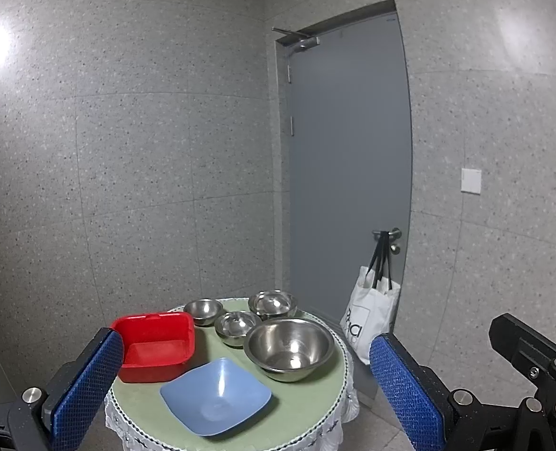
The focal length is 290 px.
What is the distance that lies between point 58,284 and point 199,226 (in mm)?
920

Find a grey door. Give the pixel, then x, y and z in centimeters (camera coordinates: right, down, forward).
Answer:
(348,182), at (43.8, -26.7, 181.0)

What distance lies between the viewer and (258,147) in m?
2.02

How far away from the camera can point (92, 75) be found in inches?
45.31

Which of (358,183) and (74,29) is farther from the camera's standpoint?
(358,183)

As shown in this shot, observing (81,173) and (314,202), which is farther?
(314,202)

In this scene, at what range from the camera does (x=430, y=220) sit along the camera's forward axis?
1.43 meters

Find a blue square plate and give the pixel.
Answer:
[216,396]

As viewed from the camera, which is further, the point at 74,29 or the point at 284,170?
the point at 284,170

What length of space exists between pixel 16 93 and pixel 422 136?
2015 mm

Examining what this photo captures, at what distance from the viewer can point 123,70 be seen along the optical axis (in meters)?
1.26

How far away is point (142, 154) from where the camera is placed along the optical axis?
1456 millimetres

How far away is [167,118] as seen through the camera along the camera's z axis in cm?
151.2

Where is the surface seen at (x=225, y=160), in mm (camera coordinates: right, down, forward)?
(-326, -418, 1854)

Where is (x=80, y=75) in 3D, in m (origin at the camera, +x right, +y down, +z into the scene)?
(-0.942, -0.779, 1.105)

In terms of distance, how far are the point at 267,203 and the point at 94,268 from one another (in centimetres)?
126.8

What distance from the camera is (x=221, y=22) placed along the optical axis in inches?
62.37

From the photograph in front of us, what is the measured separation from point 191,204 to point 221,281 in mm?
597

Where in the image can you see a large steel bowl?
(288,348)

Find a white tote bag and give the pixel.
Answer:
[369, 320]

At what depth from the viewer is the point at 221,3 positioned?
1.54 metres

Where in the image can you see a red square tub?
[155, 346]

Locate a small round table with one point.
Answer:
[305, 410]
